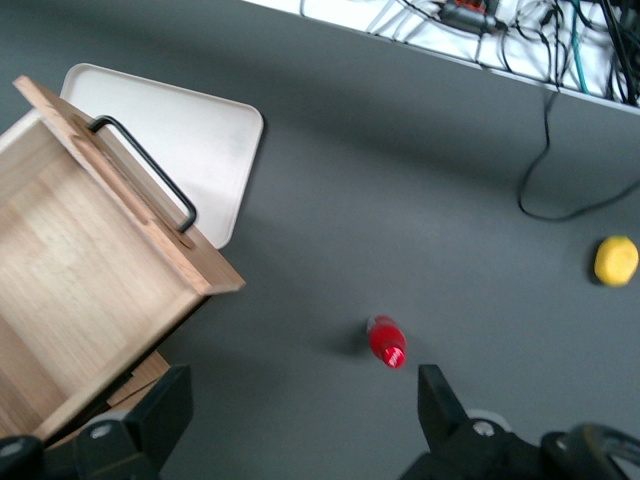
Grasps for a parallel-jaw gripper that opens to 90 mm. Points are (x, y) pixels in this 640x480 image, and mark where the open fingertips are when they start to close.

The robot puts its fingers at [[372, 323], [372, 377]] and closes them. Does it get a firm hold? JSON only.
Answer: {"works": false, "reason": "slips"}

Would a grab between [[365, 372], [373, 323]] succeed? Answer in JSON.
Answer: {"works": false, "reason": "misses"}

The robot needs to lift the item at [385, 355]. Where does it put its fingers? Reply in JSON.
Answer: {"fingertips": [[387, 378], [394, 324]]}

